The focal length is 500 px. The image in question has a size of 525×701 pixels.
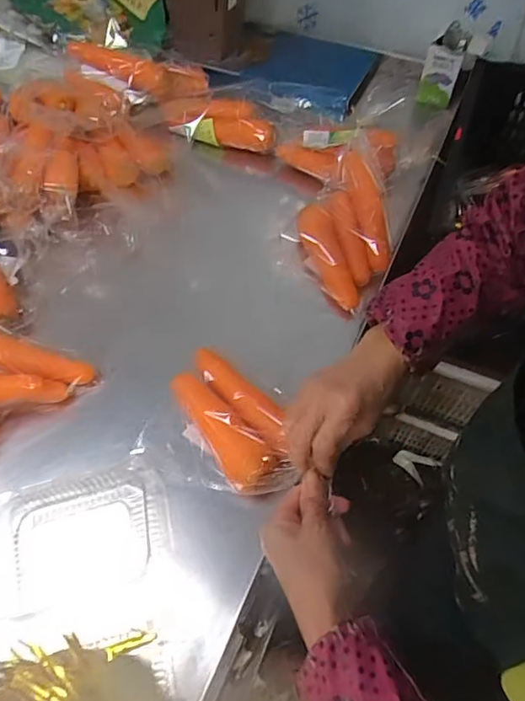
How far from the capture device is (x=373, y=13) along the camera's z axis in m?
0.876

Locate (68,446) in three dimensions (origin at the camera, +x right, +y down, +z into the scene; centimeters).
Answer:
(-23.5, 11.6, 61.4)

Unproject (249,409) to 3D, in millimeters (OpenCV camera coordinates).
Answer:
(-14, 64, 549)

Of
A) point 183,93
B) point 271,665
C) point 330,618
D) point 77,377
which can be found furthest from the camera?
point 271,665

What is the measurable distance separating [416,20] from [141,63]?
0.492 meters

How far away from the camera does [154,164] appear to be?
83.1cm

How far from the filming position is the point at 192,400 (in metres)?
0.578

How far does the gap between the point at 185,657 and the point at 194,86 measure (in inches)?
34.56

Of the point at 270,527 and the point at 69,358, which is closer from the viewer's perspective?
the point at 270,527

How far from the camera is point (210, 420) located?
22.09 inches

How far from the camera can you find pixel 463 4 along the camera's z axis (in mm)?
798

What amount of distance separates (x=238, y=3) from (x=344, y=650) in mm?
1006

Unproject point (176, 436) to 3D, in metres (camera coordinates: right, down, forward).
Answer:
(-0.104, 0.103, 0.609)

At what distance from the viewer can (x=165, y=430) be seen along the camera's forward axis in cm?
61.6

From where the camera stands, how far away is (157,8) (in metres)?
1.014

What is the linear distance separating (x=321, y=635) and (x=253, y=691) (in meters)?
0.972

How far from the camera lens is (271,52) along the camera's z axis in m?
0.994

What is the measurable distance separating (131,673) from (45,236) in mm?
596

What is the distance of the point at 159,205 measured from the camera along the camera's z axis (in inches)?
32.52

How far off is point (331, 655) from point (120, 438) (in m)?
0.350

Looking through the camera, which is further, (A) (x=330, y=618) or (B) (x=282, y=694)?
(B) (x=282, y=694)

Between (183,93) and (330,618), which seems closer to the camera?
(330,618)

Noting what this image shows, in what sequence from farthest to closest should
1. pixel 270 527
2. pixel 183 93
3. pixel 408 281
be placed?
pixel 183 93, pixel 408 281, pixel 270 527
